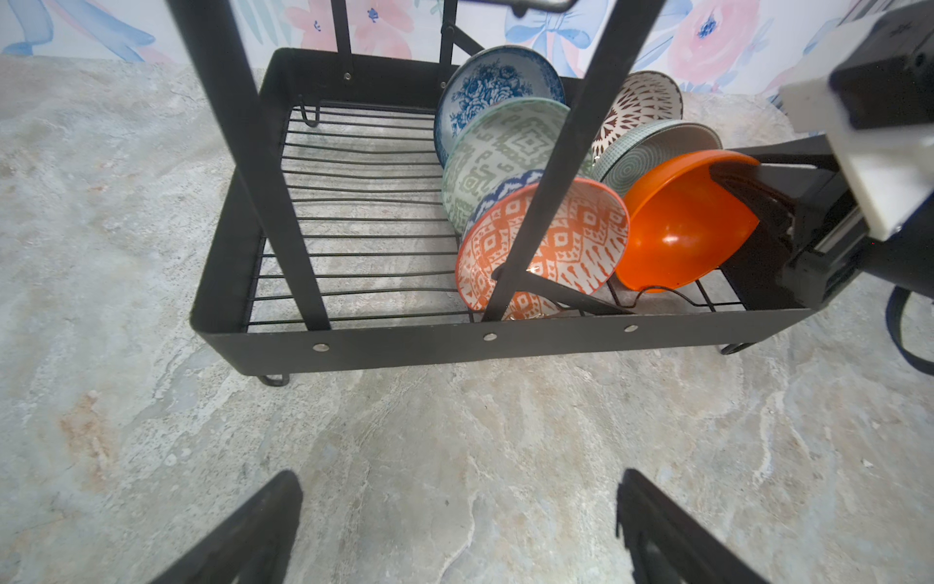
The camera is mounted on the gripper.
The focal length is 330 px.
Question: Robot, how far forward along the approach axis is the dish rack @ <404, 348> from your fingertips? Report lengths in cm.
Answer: 10.0 centimeters

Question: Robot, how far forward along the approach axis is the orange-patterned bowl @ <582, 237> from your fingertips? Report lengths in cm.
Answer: 17.8 centimeters

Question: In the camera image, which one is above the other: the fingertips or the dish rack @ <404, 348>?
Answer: The dish rack @ <404, 348>

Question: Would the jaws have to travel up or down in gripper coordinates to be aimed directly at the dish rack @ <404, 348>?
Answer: Down

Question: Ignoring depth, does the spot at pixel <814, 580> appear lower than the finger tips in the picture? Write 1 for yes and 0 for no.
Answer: 1

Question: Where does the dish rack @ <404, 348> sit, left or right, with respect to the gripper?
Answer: Left

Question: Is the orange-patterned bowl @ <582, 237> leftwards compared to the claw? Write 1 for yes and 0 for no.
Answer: 0

